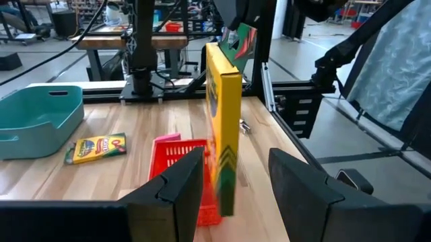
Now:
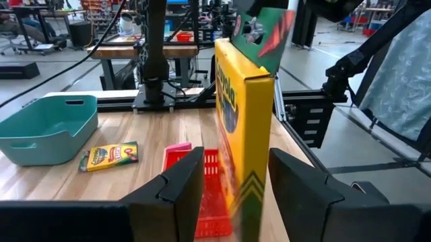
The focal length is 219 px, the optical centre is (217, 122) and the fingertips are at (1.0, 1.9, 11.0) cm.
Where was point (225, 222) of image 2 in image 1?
[214, 211]
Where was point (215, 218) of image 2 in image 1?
[205, 208]
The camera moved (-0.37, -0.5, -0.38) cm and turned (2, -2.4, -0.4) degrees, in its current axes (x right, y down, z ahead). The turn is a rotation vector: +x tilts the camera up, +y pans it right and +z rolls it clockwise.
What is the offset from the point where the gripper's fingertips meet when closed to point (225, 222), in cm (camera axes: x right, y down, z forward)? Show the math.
Match in image 1: (214, 211)
Lens distortion: small
With the camera's turn undone = (214, 211) rotated by (-2, 2.4, 0.4) degrees = (223, 220)
Parallax in x = 223 - 225 = -2 px, too small to triangulate
Depth by eye ≈ 30.9 cm
Right of the camera ≈ 1.3 cm
Down from the camera ≈ 14.3 cm
From the fingertips = (right, down, depth) - fingertips = (1.3, 14.3, 30.9) - (1.0, 1.9, 11.0) = (0.3, 12.4, 19.9) cm
If I closed now, would that point be between the fingertips? no
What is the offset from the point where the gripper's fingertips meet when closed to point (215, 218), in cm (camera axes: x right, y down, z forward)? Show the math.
Match in image 1: (205, 208)
Lens distortion: small
With the camera's turn undone = (205, 208) rotated by (-2, 2.4, 0.4) degrees = (213, 217)
Parallax in x = 213 - 215 = -2 px, too small to triangulate
Depth by eye ≈ 29.9 cm
Right of the camera ≈ -0.2 cm
Down from the camera ≈ 13.3 cm
From the fingertips = (right, down, depth) - fingertips = (-0.2, 13.3, 29.9) - (1.0, 1.9, 11.0) = (-1.2, 11.4, 18.9) cm
If I closed now, would that point be between the fingertips? no
